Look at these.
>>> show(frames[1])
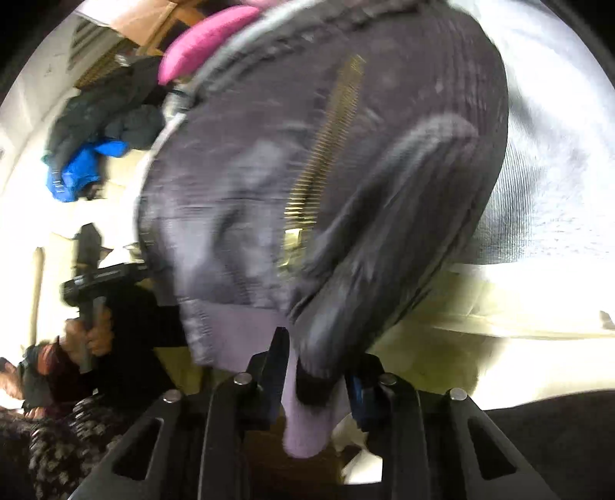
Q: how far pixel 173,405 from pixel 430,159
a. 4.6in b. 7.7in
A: a.
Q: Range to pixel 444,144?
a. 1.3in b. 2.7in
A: b.
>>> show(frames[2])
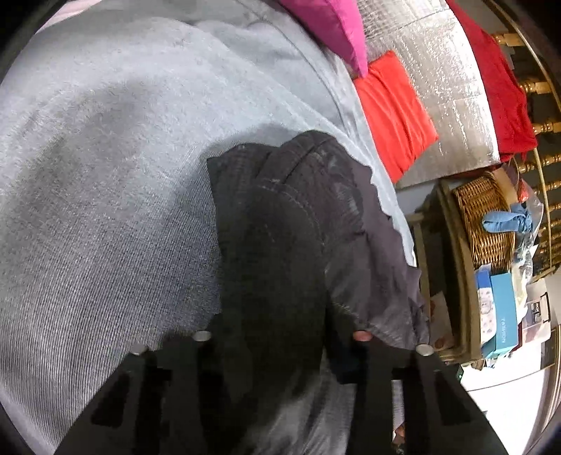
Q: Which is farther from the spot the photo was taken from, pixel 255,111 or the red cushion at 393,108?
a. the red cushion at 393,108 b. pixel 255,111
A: a.
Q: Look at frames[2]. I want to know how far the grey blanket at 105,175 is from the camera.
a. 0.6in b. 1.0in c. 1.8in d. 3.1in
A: d.
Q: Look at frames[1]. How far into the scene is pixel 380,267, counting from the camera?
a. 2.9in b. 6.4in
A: a.
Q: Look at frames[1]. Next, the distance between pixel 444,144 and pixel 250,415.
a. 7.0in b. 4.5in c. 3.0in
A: b.
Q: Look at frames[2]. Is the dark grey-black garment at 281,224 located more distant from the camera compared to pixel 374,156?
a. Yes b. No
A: b.
